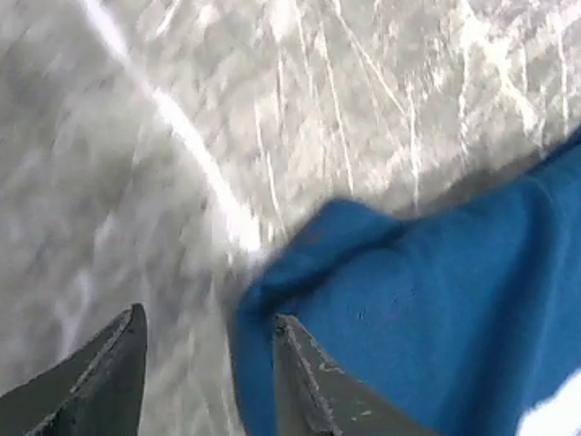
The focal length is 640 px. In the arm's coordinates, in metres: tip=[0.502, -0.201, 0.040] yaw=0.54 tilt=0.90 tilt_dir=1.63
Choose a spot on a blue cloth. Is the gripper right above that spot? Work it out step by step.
Blue cloth: pixel (521, 316)
Going straight down, the gripper lands at: (165, 308)
Error right in the picture ≈ 0.118 m
Error up in the picture ≈ -0.010 m
Picture right, in the arm's axes = (cos(yaw), sin(yaw)) = (cos(0.54), sin(0.54)) = (0.858, 0.514)
Picture up, in the arm's axes = (-sin(yaw), cos(yaw)) = (-0.514, 0.858)
Move = error right × picture right + error up × picture up = 0.118 × (0.858, 0.514) + (-0.010) × (-0.514, 0.858) = (0.106, 0.052) m
New position = tip + move = (0.502, -0.201) + (0.106, 0.052) = (0.608, -0.149) m
Distance to move = √(0.106² + 0.052²) = 0.118 m
Lined up (within 0.02 m)? 0.118 ≥ 0.02, so no
